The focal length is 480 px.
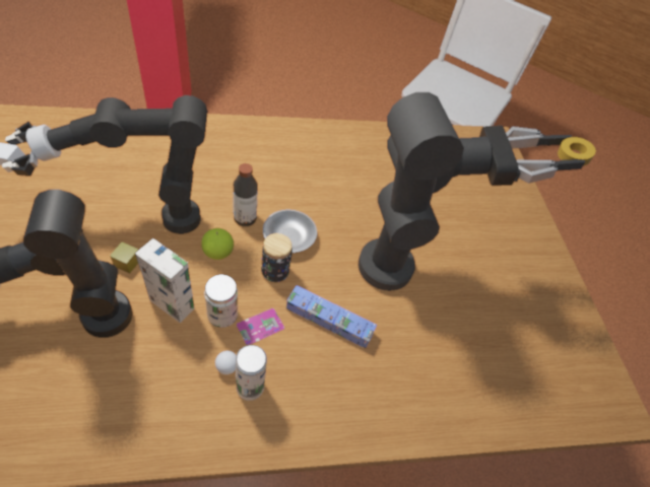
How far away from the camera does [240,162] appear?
1.27 metres

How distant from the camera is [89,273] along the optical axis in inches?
31.67

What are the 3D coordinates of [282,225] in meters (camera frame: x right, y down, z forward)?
(-0.101, -0.043, 1.160)

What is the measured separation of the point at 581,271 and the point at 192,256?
204.0 centimetres

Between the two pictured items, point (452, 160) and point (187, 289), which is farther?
point (187, 289)

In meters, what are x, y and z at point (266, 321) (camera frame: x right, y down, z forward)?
(-0.122, 0.162, 1.008)

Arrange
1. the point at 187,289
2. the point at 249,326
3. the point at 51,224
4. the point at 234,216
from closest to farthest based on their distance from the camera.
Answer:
1. the point at 51,224
2. the point at 187,289
3. the point at 249,326
4. the point at 234,216

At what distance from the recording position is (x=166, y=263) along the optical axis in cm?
86.2

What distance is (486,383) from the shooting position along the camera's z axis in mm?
994

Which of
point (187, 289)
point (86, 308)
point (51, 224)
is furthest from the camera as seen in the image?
point (187, 289)

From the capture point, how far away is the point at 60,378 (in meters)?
0.88

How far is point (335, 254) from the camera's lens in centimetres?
113.7

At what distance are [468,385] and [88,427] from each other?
71.8 cm

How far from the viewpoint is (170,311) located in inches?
38.18

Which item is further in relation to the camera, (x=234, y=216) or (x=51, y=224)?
(x=234, y=216)

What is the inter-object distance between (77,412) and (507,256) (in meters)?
0.99

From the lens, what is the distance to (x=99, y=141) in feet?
3.06

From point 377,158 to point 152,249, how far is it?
70.7 cm

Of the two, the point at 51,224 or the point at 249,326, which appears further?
the point at 249,326

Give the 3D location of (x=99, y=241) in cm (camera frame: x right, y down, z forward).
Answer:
(-49.8, -0.3, 106.7)

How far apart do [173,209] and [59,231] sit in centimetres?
38.7

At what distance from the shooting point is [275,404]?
2.980 feet

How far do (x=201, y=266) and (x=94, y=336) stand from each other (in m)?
0.25
